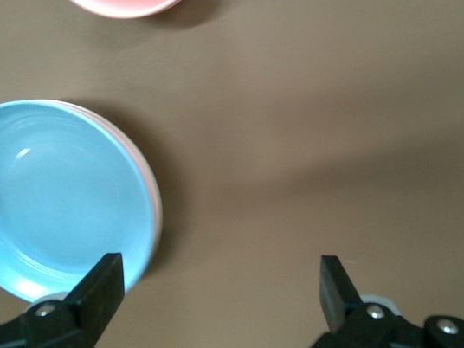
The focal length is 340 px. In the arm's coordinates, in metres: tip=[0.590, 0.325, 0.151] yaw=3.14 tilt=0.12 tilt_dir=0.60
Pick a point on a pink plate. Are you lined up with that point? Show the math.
Pink plate: at (151, 191)
Going straight down, the gripper lands at: (249, 175)
Offset right in the picture ≈ -0.083 m
Offset up in the picture ≈ -0.006 m
Picture right, in the arm's axes = (cos(yaw), sin(yaw)) = (cos(3.14), sin(3.14)) = (-1.000, 0.002)
Picture up, in the arm's axes = (-sin(yaw), cos(yaw)) = (-0.002, -1.000)
Move = offset right * picture right + offset up * picture up = -0.083 * (-1.000, 0.002) + (-0.006) * (-0.002, -1.000) = (0.083, 0.006) m
Target = tip + move = (0.590, 0.325) + (0.083, 0.006) = (0.673, 0.331) m
Distance to move = sqrt(0.083^2 + 0.006^2) = 0.083 m
Lined up (within 0.02 m)? 0.083 >= 0.02, so no
